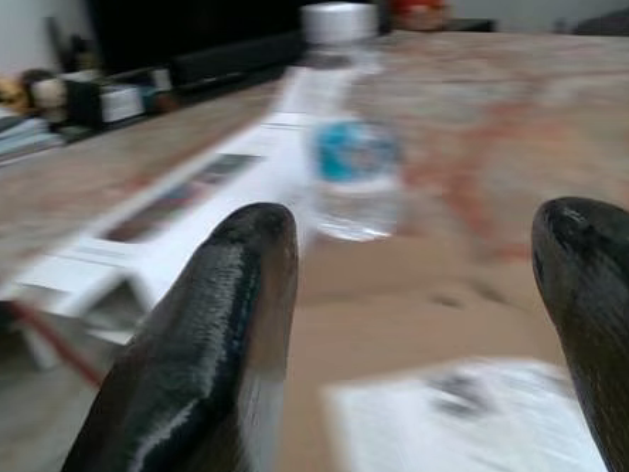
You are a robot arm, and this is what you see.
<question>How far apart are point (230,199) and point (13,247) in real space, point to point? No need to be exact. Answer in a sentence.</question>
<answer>As the crow flies, point (230,199) to point (13,247) is 178mm.</answer>
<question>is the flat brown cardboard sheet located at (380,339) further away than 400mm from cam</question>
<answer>no</answer>
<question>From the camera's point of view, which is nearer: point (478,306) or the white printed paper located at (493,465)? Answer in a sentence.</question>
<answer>Of the two, point (478,306) and the white printed paper located at (493,465), the one nearest the camera is the white printed paper located at (493,465).</answer>
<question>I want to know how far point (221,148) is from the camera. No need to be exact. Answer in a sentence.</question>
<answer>The z-distance from the camera to point (221,148) is 439mm.</answer>
